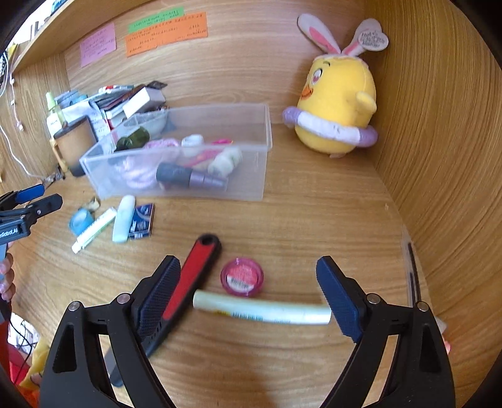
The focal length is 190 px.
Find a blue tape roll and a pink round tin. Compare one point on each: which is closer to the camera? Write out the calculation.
Blue tape roll: at (80, 220), depth ~ 19.7 cm
Pink round tin: at (242, 276), depth ~ 15.2 cm
Depths: 15.2 < 19.7
Closer: pink round tin
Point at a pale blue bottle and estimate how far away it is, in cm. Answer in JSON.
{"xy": [123, 218], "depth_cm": 19.9}
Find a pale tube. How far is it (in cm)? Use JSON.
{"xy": [260, 311], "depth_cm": 12.8}
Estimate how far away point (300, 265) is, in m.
0.169
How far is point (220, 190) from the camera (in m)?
0.223
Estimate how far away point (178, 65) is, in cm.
31.7
